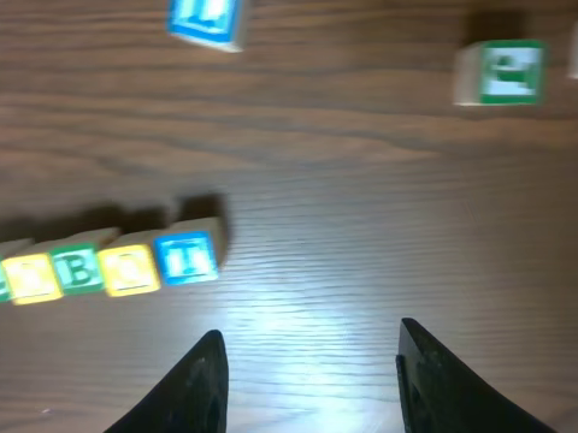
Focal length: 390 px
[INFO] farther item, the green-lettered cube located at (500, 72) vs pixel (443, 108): Pixel (443, 108)
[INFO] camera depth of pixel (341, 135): 9.1 inches
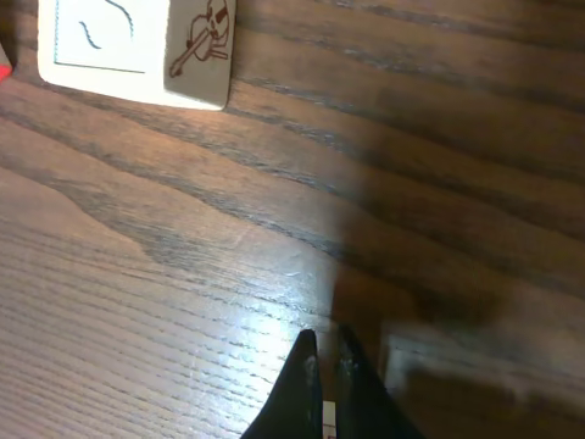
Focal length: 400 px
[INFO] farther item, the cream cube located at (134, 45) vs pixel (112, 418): Pixel (112, 418)
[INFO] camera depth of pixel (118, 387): 5.2 inches
